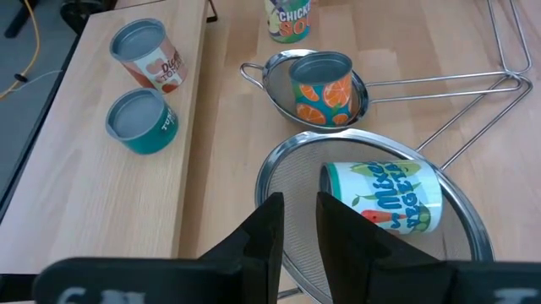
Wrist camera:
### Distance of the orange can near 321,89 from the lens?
26.5 centimeters from the camera.

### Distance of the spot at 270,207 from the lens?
8.9 centimeters from the camera.

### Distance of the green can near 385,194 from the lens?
21.3 centimeters from the camera.

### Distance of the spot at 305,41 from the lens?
39.4 centimeters from the camera.

